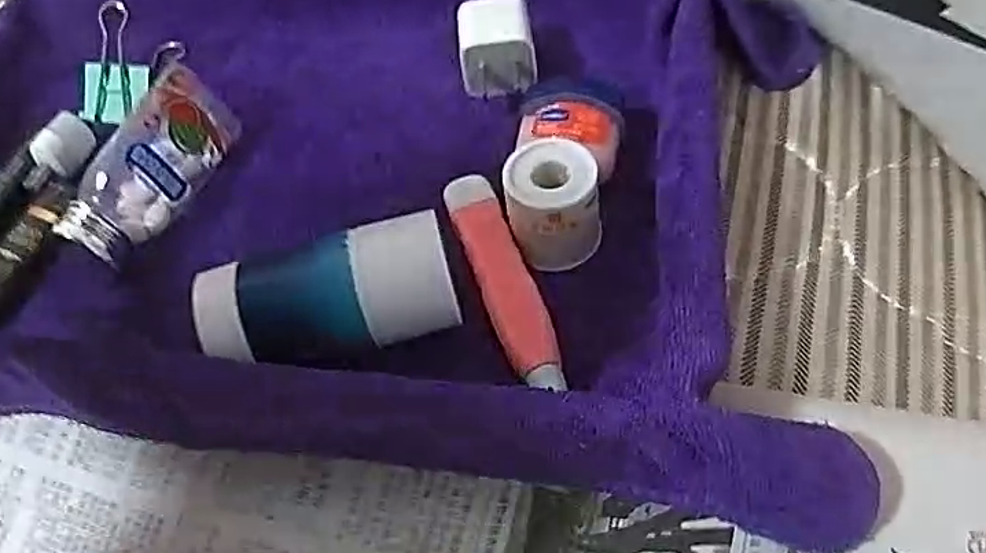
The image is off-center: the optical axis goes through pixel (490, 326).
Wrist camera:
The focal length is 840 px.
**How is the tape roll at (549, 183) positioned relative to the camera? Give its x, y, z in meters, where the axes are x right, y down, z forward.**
(0.012, -0.048, 0.255)

